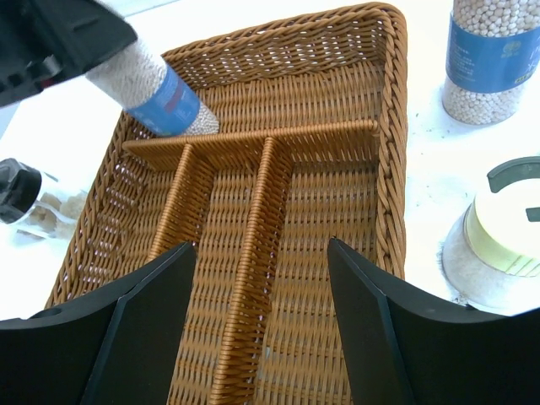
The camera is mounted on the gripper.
Say how far the tool tip is from the blue-banded jar seen at (x=494, y=56).
A) 19cm
B) 48cm
C) 31cm
A)
whats the distance gripper tips -> the cream-capped jar seen at (x=506, y=245)
A) 6cm
B) 10cm
B)
